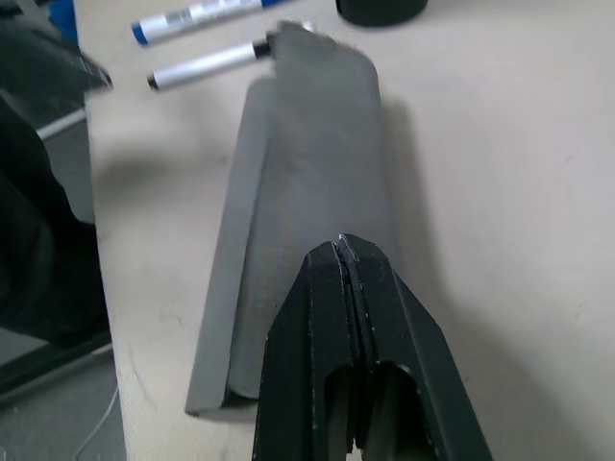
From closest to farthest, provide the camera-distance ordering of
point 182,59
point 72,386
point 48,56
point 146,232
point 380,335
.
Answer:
point 380,335 → point 48,56 → point 146,232 → point 182,59 → point 72,386

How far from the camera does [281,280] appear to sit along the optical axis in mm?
103

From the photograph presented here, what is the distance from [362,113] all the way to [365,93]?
0.044ft

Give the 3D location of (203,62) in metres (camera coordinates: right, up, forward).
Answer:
(-0.065, 0.109, 0.246)

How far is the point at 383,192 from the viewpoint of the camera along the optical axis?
5.36 inches

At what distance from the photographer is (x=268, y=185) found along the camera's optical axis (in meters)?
0.126

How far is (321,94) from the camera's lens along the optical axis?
16.0 cm

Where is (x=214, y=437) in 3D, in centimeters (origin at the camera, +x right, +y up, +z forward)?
(-3.0, -7.0, 12.6)

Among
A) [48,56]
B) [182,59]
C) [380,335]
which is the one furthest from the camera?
[182,59]

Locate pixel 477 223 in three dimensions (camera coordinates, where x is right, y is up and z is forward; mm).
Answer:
(69, 2, 151)

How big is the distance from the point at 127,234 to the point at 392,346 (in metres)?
0.161

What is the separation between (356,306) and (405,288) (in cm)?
1.1

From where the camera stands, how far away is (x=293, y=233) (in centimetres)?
11.4

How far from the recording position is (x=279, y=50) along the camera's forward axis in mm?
173

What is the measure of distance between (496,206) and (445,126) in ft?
0.168

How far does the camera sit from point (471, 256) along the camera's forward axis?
143 mm

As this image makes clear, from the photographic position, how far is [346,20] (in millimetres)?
249

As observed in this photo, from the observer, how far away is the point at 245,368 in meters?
0.089

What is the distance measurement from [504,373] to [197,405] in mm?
94

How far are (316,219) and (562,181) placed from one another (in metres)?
0.109

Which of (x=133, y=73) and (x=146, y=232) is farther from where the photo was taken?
(x=133, y=73)

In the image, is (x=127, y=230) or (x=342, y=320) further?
(x=127, y=230)

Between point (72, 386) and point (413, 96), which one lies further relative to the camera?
point (72, 386)
